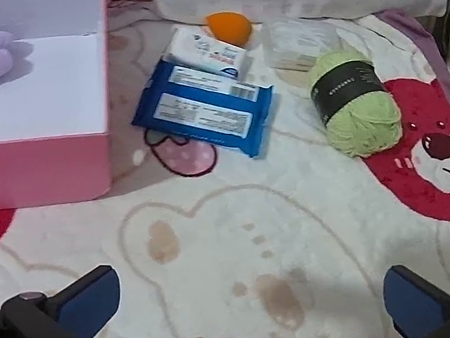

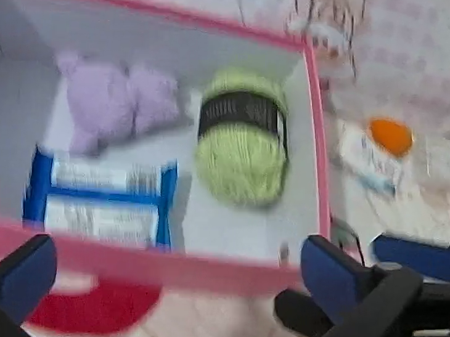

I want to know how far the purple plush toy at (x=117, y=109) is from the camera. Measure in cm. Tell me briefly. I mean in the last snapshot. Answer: It's roughly 40.3 centimetres from the lens.
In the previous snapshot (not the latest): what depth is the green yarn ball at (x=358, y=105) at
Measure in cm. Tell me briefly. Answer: It's 40.5 centimetres away.
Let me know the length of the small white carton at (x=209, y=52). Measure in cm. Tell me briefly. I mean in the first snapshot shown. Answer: around 8.5 centimetres
